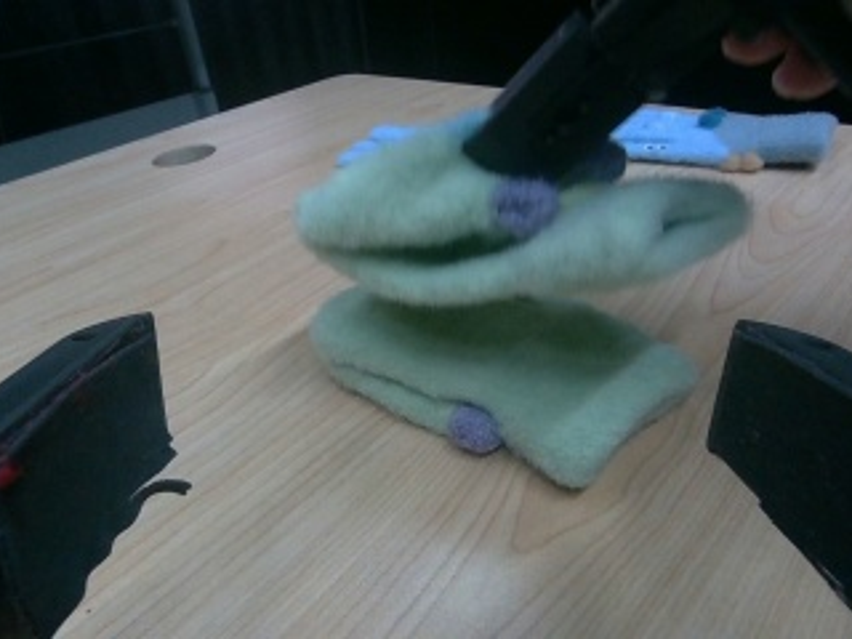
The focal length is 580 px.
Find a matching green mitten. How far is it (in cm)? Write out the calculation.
Pixel: (531, 376)
Edges: (325, 305), (648, 421)
Span in the image = √((648 − 325)² + (421 − 305)²) = 343 px
Physical span ≈ 10.9 cm
Distance = focal length × physical span / span in the image = 580 × 10.9 / 343 = 18.4 cm
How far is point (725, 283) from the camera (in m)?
0.23
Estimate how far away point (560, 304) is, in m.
0.20
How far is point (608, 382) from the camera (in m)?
0.16
